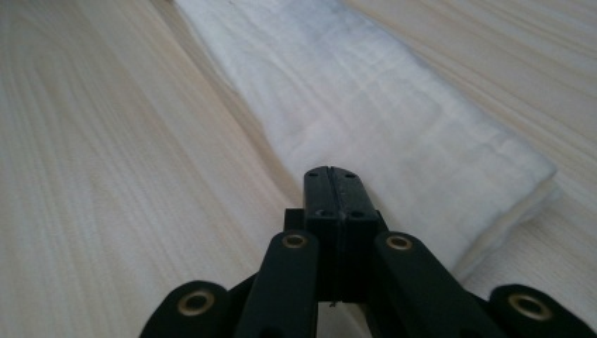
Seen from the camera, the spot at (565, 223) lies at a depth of 0.10 m.
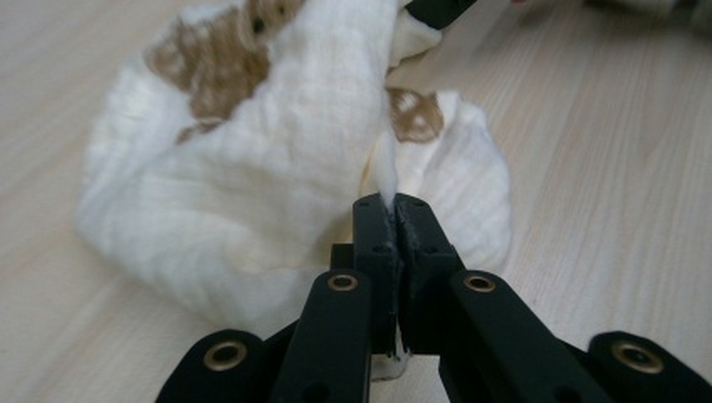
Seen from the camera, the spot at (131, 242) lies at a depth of 0.10 m.
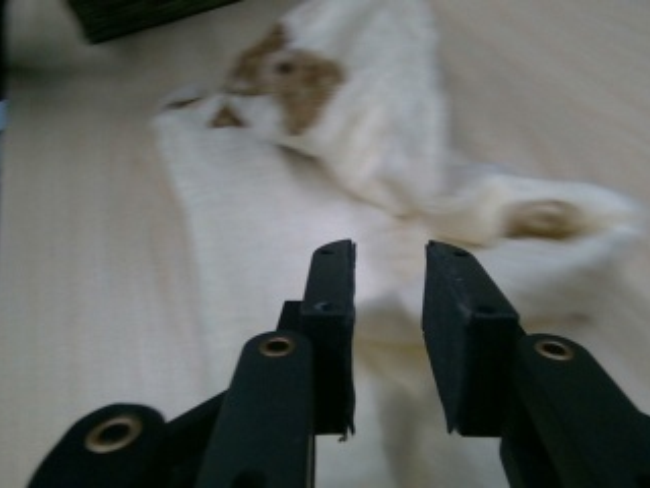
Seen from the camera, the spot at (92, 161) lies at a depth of 0.24 m.
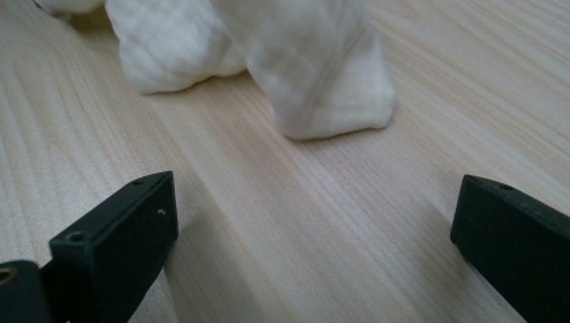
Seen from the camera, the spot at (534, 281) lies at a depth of 0.06 m.
